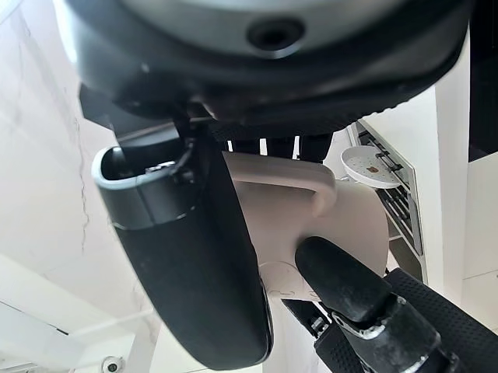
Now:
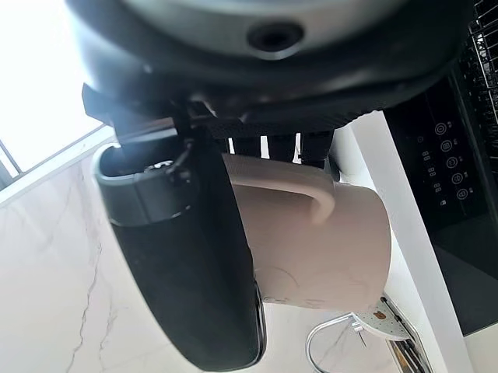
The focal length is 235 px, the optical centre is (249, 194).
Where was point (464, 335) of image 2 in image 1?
[469, 163]
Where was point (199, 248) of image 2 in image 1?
on the gripper
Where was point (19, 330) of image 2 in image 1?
[22, 215]
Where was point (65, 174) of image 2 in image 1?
[9, 32]
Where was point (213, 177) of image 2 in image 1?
on the gripper
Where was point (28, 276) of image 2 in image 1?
[11, 161]
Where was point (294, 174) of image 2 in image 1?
moved
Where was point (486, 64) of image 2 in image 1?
out of view
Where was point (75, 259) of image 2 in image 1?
[55, 139]
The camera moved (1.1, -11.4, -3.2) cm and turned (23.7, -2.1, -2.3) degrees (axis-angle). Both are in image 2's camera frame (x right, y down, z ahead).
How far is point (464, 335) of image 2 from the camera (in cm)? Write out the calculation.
Match in image 1: (469, 163)
Lens distortion: small
Without the rotation = (469, 163) rotated by (-23.7, 2.1, 2.3) degrees = (494, 273)
Parallax in y = 273 - 335 = -62 px
Pixels from centre = 273 - 194 = 79 px
Depth = (focal length * move down - pixels from centre * move ahead) / parallax = (235 * (-11.4) - 79 * (-3.2)) / (-62) = (-2679 - (-252.8)) / (-62) = -2426.2 / (-62) = 39.1 cm
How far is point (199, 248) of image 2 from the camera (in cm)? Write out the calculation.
Match in image 1: it moves with the camera, so can't triangulate
Depth ≈ 6.6 cm
